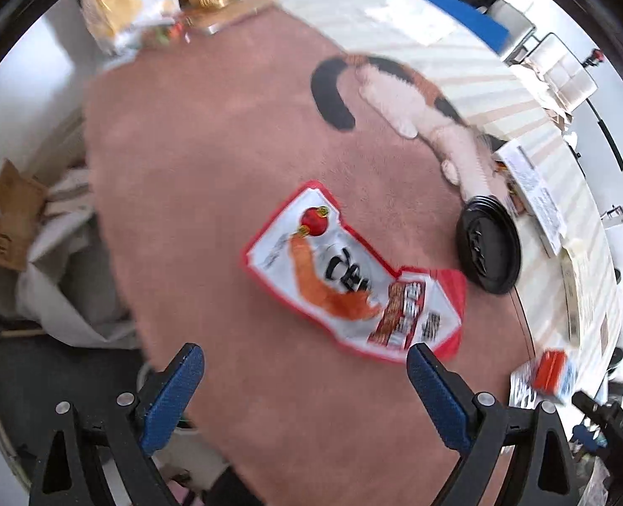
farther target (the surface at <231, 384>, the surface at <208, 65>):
surface at <208, 65>
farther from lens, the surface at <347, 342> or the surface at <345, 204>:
surface at <345, 204>
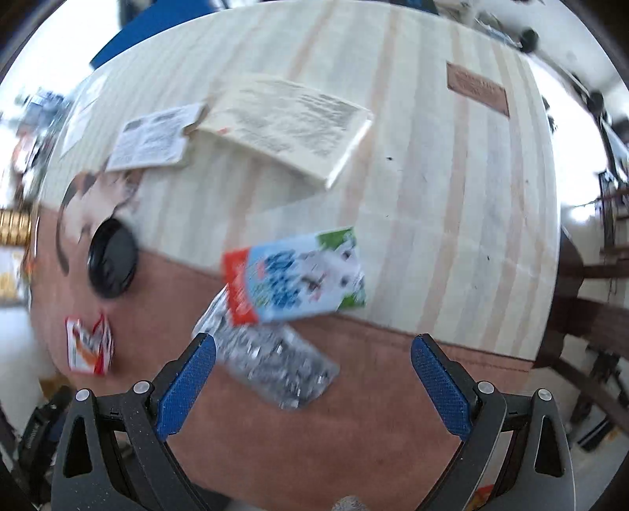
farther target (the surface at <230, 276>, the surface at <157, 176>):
surface at <157, 176>
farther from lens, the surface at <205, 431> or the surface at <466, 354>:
surface at <205, 431>
